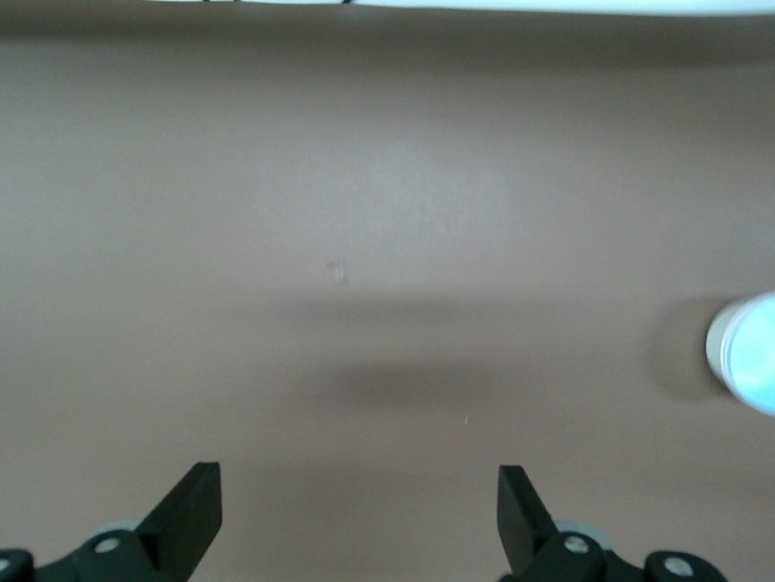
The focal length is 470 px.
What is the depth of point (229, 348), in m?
0.539
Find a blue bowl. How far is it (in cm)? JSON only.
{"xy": [748, 354], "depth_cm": 47.0}
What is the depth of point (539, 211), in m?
0.506
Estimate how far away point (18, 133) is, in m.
0.517
